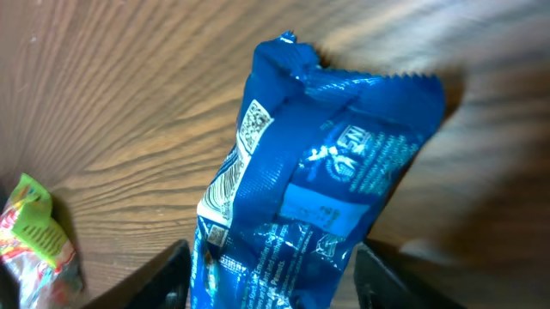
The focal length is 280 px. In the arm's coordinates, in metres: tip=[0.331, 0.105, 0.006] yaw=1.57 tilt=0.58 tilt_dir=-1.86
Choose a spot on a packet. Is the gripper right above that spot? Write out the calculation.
Packet: pixel (337, 125)
Spot straight below the gripper: (271, 255)
Gap right in the image ~ 0.021 m
Gap up in the image ~ 0.048 m
Image right, in the arm's axes = (cos(yaw), sin(yaw)) = (cos(1.57), sin(1.57)) = (0.001, 1.000)
Image up, in the arm's axes = (-sin(yaw), cos(yaw)) = (-1.000, 0.001)
Move = gap right * image right + gap up * image up = 0.021 * (0.001, 1.000) + 0.048 * (-1.000, 0.001) = (-0.048, 0.021) m
Goal = tip + move = (0.331, 0.105) + (-0.048, 0.021) = (0.283, 0.126) m
Distance to move = sqrt((-0.048)**2 + 0.021**2) = 0.052 m
Lined up (within 0.02 m)? 0.052 >= 0.02, so no
